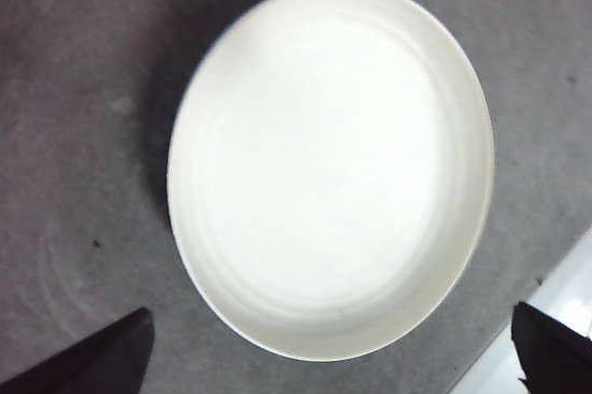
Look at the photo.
I need the approach-axis distance from the fingertips to the white plate at column 330, row 166. Answer in inches. No need to be exact.
=> 7 inches
